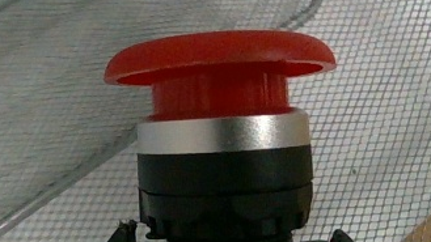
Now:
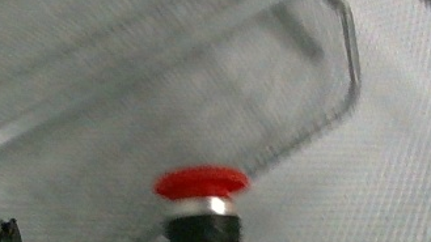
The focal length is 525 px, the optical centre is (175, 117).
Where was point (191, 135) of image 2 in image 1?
hidden
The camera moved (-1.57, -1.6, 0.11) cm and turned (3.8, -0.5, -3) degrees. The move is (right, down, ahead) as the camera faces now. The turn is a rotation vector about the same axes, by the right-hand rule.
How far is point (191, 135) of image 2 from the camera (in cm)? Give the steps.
In image 1: hidden, so can't triangulate
Estimated depth ≈ 31.3 cm
